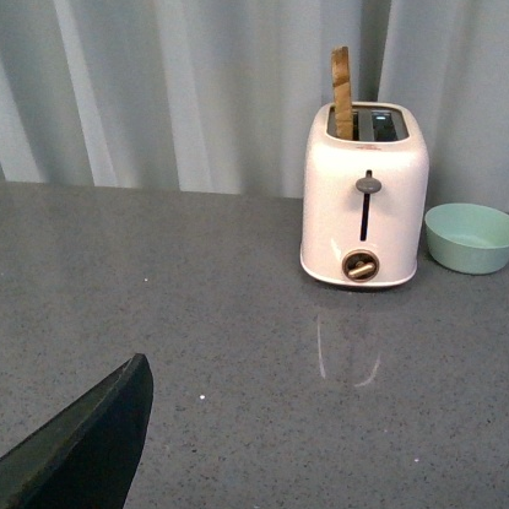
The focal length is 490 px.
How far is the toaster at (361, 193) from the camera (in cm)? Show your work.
Physical size ~ 12.4 cm
Opposite edges: (304, 190), (424, 198)
Size in pixels = sqrt((424 - 304)**2 + (198 - 190)**2) = 120 px
Distance from the camera = focal length * physical size / size in pixels = 490 * 12.4 / 120 = 50.6 cm
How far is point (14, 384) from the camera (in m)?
0.430
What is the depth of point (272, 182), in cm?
78.6
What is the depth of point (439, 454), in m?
0.373
